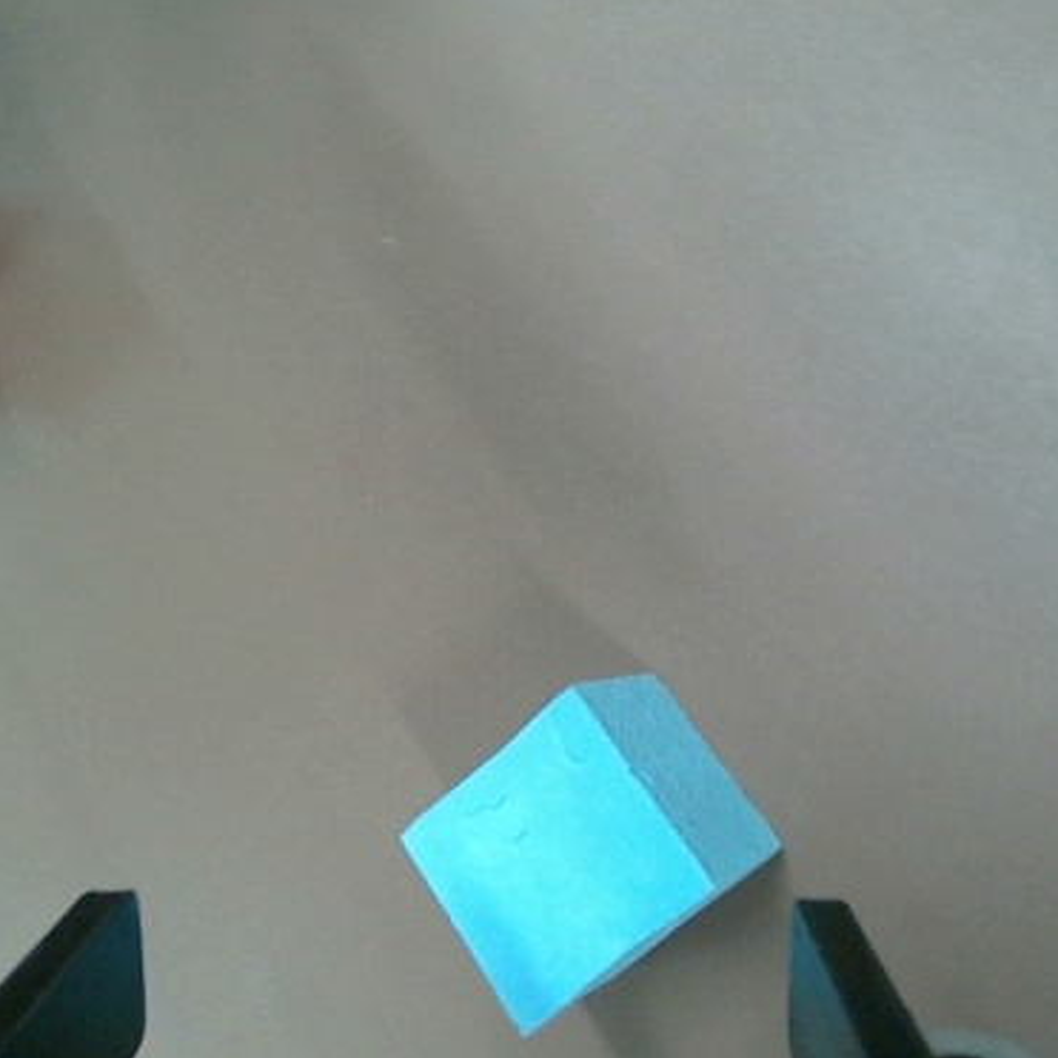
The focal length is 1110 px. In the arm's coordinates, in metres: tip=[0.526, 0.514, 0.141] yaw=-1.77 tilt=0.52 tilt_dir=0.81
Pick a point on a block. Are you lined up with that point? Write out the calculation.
Block: pixel (603, 828)
Spot straight below the gripper: (682, 838)
Gap right in the picture ~ -0.018 m
Gap up in the picture ~ 0.003 m
Picture right, in the arm's axes = (cos(yaw), sin(yaw)) = (cos(-1.77), sin(-1.77)) = (-0.198, -0.980)
Picture up, in the arm's axes = (-sin(yaw), cos(yaw)) = (0.980, -0.198)
Move = gap right * picture right + gap up * picture up = -0.018 * (-0.198, -0.980) + 0.003 * (0.980, -0.198) = (0.007, 0.017) m
New position = tip + move = (0.526, 0.514) + (0.007, 0.017) = (0.533, 0.531) m
Length of the move = sqrt(0.007**2 + 0.017**2) = 0.018 m
Lined up (within 0.02 m)? 0.018 < 0.02, so yes
